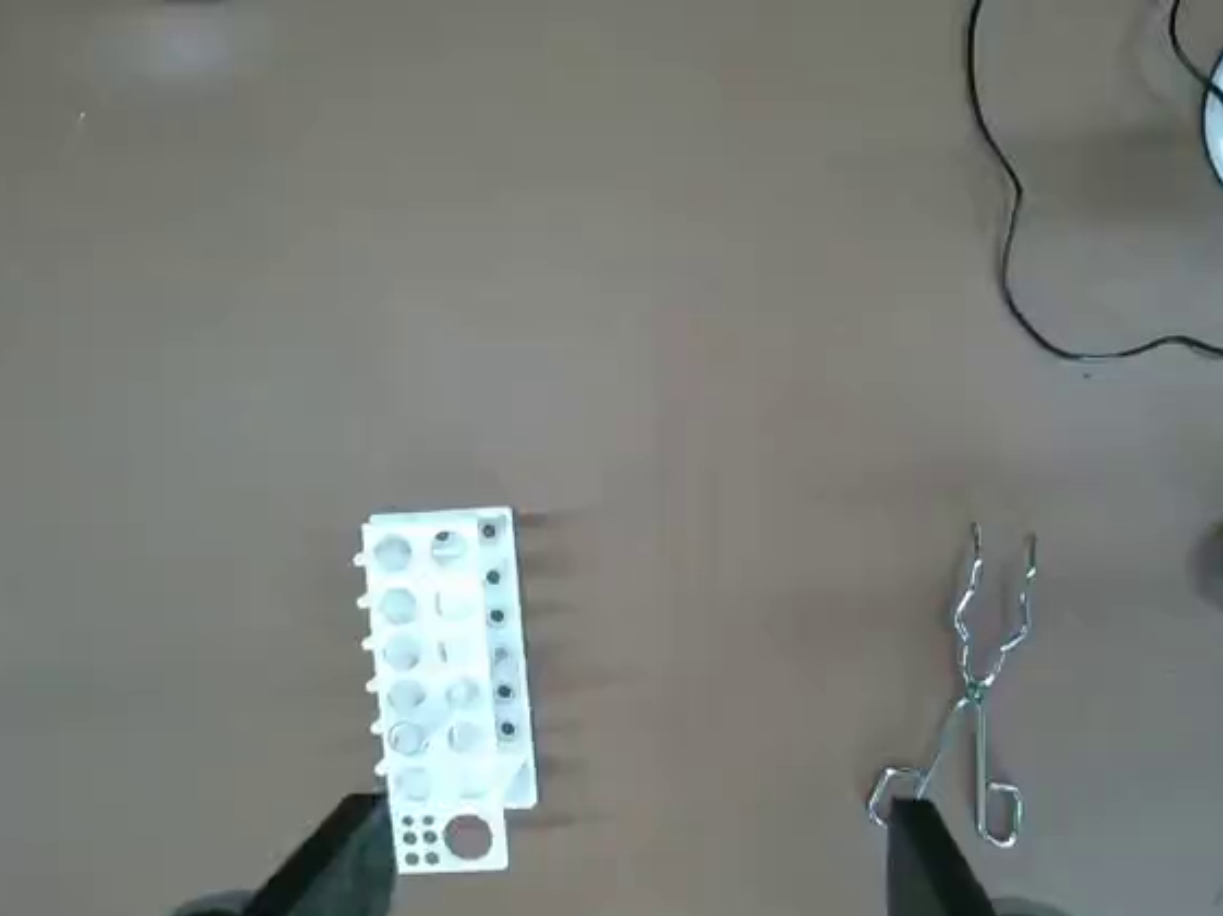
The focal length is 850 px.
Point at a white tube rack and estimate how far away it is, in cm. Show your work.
Pixel: (441, 685)
Endpoints: (433, 512), (461, 868)
Apparent span = √((461 − 433)² + (868 − 512)²) = 357 px
Actual span ≈ 22.6 cm
Distance from the camera = focal length × actual span / apparent span = 850 × 22.6 / 357 = 53.8 cm
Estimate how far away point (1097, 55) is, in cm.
55.3
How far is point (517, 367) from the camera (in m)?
0.58
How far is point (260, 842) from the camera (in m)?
0.63
